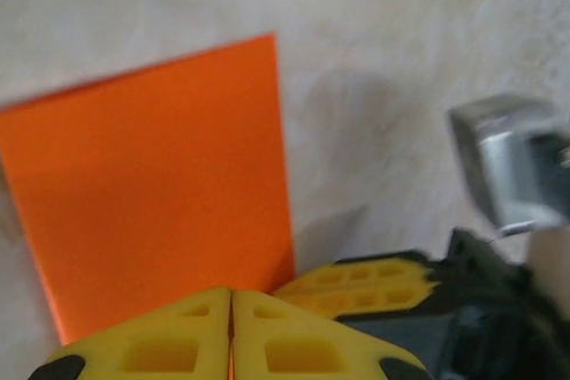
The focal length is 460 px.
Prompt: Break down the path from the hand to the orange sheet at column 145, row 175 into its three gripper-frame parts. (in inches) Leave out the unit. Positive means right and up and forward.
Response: (-1.0, +0.2, +1.8)

